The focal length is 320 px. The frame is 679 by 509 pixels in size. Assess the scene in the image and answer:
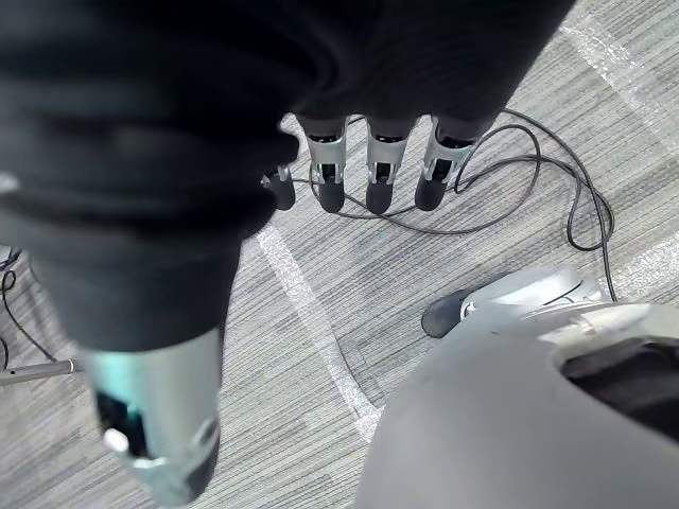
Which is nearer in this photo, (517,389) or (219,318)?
(219,318)

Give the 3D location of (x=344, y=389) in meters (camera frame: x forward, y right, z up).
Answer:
(0.627, 0.026, -0.240)

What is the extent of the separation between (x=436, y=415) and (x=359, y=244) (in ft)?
1.62

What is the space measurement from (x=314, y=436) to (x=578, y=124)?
72.1 centimetres

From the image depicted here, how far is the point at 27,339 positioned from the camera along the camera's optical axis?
91.8cm

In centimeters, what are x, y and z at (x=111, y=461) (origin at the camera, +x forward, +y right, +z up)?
(79.2, -54.2, -48.5)

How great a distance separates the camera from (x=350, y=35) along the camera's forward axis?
2.27 inches

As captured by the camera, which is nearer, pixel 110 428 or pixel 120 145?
pixel 120 145

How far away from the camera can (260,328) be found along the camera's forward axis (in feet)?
2.24

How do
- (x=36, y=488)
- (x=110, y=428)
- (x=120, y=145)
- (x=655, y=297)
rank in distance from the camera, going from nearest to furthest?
(x=120, y=145) → (x=110, y=428) → (x=655, y=297) → (x=36, y=488)

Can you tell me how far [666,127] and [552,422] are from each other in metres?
0.62

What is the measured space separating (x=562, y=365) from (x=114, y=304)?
19.7 centimetres

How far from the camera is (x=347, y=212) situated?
63.9 centimetres

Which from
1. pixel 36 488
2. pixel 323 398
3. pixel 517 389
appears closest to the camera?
pixel 517 389

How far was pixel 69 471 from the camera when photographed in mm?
834

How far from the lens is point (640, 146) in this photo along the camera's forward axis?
488 mm

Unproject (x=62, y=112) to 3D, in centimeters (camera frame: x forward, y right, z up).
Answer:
(4.1, -3.5, 2.0)

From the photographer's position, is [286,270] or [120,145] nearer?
[120,145]

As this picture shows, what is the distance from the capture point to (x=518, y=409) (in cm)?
13.0

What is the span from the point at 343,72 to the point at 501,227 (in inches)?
22.17

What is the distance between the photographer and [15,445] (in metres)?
0.91

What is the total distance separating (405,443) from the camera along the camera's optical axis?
15.1 cm

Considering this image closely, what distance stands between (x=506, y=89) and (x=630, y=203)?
0.59 meters
